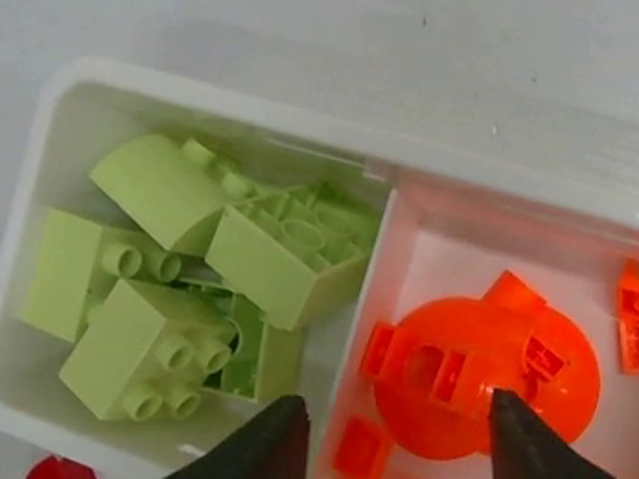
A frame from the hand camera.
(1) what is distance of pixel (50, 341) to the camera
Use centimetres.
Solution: 20.9cm.
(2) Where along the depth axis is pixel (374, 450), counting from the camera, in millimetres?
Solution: 201mm.
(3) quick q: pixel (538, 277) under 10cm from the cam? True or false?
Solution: False.
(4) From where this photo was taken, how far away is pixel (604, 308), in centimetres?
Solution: 20.0cm.
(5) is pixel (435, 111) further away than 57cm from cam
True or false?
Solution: False.
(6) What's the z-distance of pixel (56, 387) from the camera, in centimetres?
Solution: 20.7cm.
